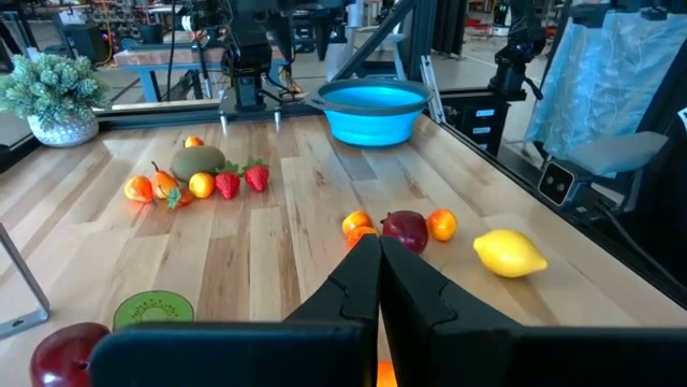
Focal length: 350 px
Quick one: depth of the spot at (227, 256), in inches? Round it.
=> 14 in
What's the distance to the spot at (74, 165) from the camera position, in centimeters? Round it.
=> 55 cm
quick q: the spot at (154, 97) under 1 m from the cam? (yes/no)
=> no
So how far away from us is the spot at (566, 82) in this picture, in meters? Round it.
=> 2.16 m
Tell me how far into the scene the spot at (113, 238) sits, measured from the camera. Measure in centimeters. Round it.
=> 39 cm
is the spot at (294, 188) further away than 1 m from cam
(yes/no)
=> no
